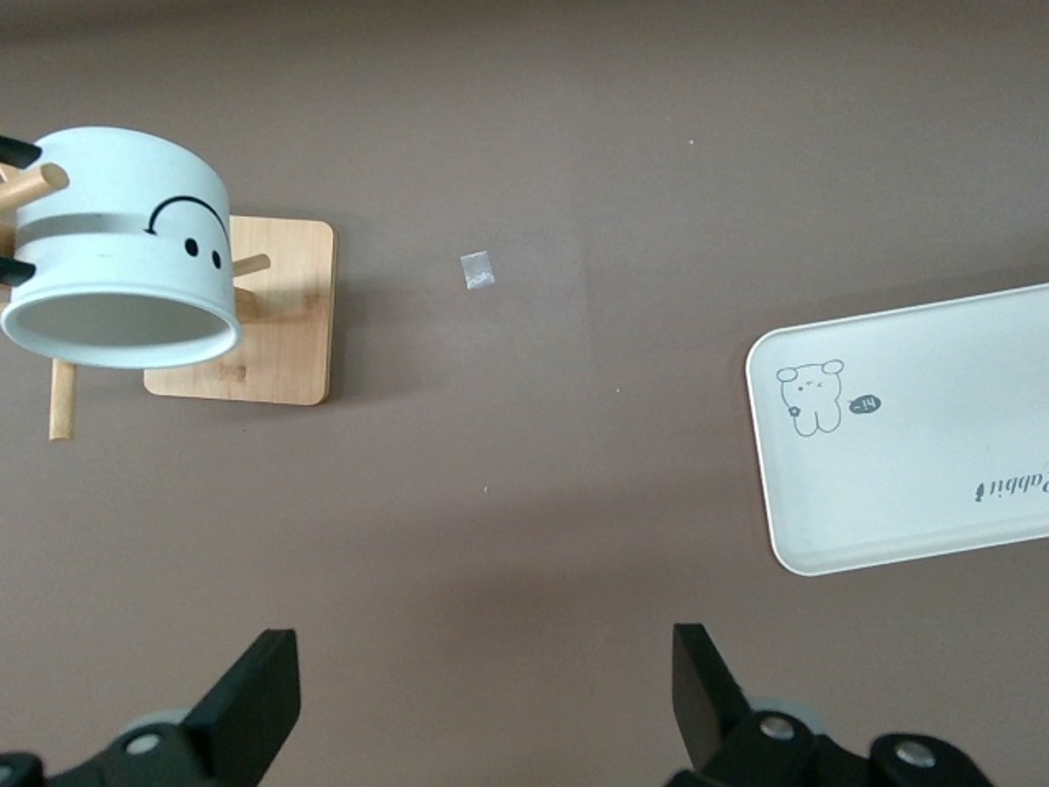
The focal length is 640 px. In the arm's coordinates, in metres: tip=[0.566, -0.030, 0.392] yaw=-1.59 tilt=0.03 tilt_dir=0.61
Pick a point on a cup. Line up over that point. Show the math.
Cup: at (123, 248)
Spot straight below the gripper: (528, 445)
Offset right in the image ≈ -0.159 m
Offset up in the image ≈ 0.123 m
Image right, in the arm's axes = (cos(yaw), sin(yaw)) = (cos(-1.59), sin(-1.59)) = (-0.019, -1.000)
Image up, in the arm's axes = (-sin(yaw), cos(yaw)) = (1.000, -0.019)
Move = offset right · image right + offset up · image up = -0.159 · (-0.019, -1.000) + 0.123 · (1.000, -0.019) = (0.126, 0.157) m
Goal = tip + move = (0.566, -0.030) + (0.126, 0.157) = (0.692, 0.127) m
Distance to move = √(0.126² + 0.157²) = 0.201 m
Lined up already (within 0.02 m)? 0.201 ≥ 0.02, so no
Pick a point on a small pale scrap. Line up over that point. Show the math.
Small pale scrap: at (479, 272)
Spot straight below the gripper: (528, 445)
Offset right in the image ≈ -0.039 m
Offset up in the image ≈ 0.150 m
Image right, in the arm's axes = (cos(yaw), sin(yaw)) = (cos(-1.59), sin(-1.59)) = (-0.019, -1.000)
Image up, in the arm's axes = (-sin(yaw), cos(yaw)) = (1.000, -0.019)
Move = offset right · image right + offset up · image up = -0.039 · (-0.019, -1.000) + 0.150 · (1.000, -0.019) = (0.151, 0.036) m
Goal = tip + move = (0.566, -0.030) + (0.151, 0.036) = (0.717, 0.006) m
Distance to move = √(0.151² + 0.036²) = 0.155 m
Lined up already (within 0.02 m)? 0.155 ≥ 0.02, so no
